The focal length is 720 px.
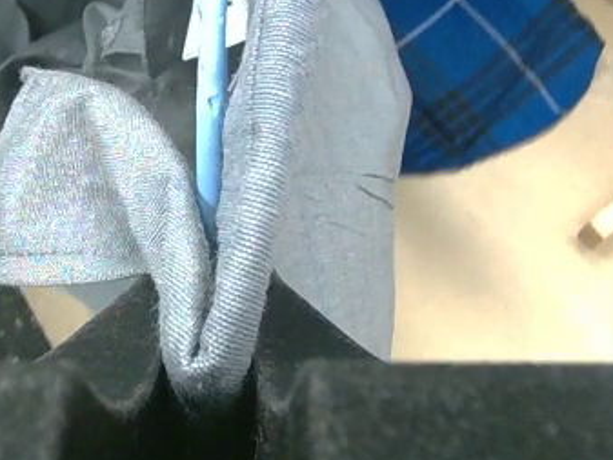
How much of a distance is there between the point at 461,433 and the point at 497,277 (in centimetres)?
41.9

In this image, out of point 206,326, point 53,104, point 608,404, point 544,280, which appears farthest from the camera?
point 544,280

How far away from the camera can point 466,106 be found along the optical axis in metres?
0.459

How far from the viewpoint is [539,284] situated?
1.434 feet

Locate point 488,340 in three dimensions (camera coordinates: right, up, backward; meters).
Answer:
(0.102, -0.062, -0.429)

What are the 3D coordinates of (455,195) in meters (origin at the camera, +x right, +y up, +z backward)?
(0.090, 0.022, -0.455)

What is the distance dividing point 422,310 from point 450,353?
0.093ft

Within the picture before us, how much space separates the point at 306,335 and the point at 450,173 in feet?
1.261

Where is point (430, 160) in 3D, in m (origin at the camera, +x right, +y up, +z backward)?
(0.076, 0.044, -0.457)

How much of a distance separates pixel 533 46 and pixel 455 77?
0.165ft

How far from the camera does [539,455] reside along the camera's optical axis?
0.034 m

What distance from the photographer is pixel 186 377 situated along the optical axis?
0.252 ft

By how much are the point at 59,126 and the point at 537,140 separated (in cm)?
39.1

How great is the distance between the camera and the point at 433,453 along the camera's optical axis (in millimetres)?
34

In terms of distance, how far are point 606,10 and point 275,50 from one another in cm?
46.0

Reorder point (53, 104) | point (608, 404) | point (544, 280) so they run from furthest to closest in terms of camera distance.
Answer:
point (544, 280), point (53, 104), point (608, 404)

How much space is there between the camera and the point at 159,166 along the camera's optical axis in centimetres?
10.9

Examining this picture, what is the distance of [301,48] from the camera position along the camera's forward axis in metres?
0.091

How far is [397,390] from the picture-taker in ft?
0.115

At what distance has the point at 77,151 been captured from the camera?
0.120 m

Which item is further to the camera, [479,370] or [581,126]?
[581,126]

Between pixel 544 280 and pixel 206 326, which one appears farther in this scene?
pixel 544 280

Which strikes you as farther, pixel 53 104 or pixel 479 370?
pixel 53 104
